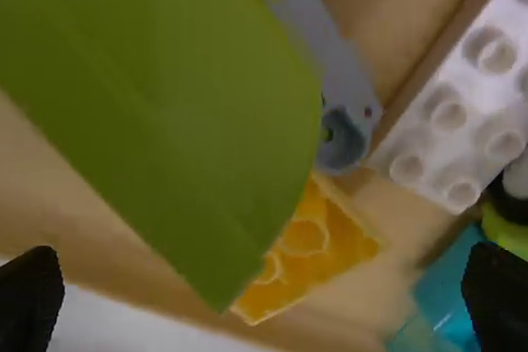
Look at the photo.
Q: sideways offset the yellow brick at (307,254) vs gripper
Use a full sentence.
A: The horizontal offset in the image from the tool tip to the yellow brick at (307,254) is 0.012 metres to the right.
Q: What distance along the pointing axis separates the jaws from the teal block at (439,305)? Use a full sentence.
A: The teal block at (439,305) lies ahead of the gripper tips, along the gripper axis, by 0.020 metres.
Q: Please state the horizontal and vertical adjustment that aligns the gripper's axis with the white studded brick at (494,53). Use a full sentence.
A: Centering the claw on the white studded brick at (494,53) means moving it 0.051 metres to the right and 0.043 metres up.
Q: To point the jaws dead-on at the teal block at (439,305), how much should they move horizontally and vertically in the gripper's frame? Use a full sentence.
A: In the wrist camera view, aligning the jaws with the teal block at (439,305) takes a move of 0.053 metres to the right and 0.036 metres down.
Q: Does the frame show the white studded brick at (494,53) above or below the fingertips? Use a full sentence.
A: In the frame, the white studded brick at (494,53) is above the fingertips.
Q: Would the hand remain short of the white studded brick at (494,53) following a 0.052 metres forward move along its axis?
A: No
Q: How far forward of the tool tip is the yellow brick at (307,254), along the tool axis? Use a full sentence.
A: Projected onto the approach axis, the distance from the fingertips to the yellow brick at (307,254) comes to 0.018 metres.
